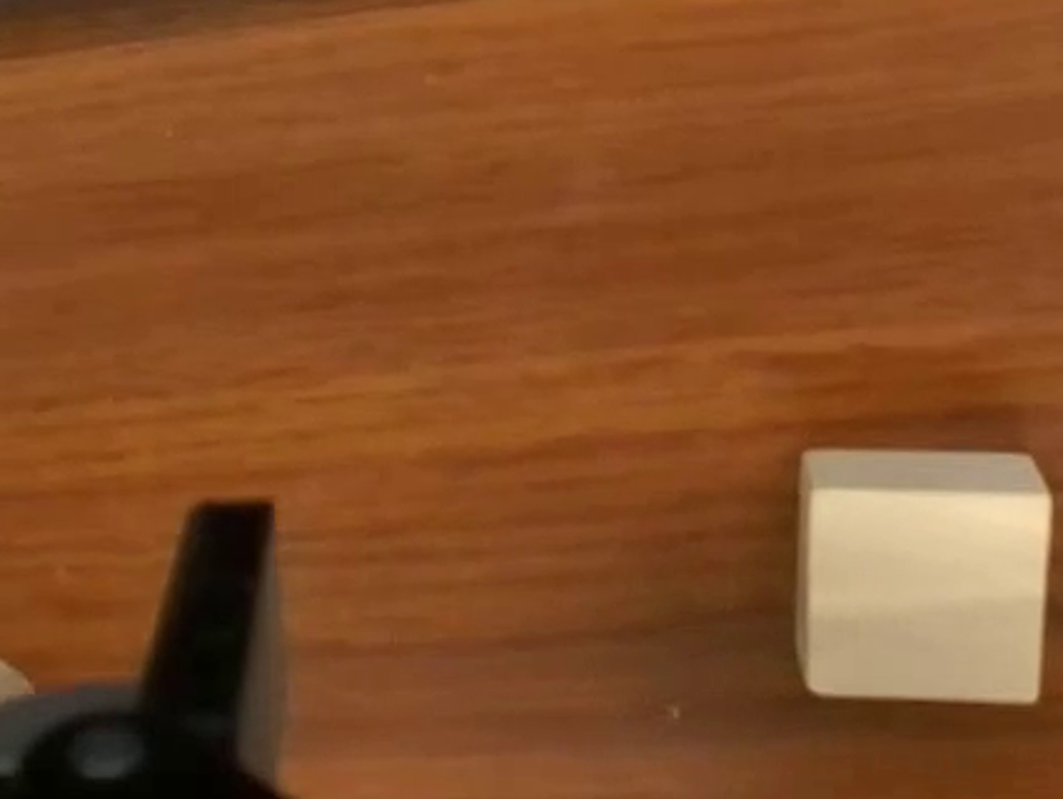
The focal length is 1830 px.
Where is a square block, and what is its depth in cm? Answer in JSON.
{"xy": [924, 520], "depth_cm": 23.9}
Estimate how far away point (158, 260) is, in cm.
25.2
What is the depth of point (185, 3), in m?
0.24
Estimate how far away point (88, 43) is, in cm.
24.5
